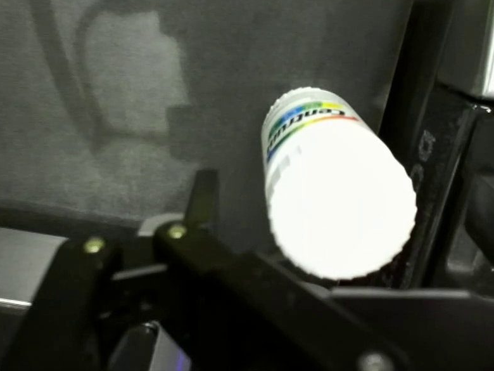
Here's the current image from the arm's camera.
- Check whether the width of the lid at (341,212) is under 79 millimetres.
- yes
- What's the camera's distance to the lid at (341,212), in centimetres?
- 17.0 centimetres from the camera.
